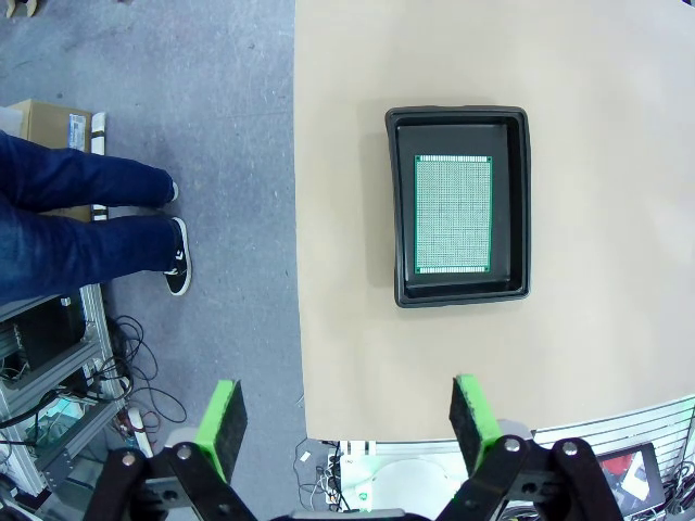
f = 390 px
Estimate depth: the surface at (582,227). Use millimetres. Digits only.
381
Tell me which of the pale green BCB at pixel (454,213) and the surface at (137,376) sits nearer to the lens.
pale green BCB at pixel (454,213)
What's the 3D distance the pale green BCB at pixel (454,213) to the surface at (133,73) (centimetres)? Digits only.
138.7
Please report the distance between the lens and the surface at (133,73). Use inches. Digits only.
46.7
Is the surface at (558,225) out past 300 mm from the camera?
Yes
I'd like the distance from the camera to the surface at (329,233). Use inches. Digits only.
15.6
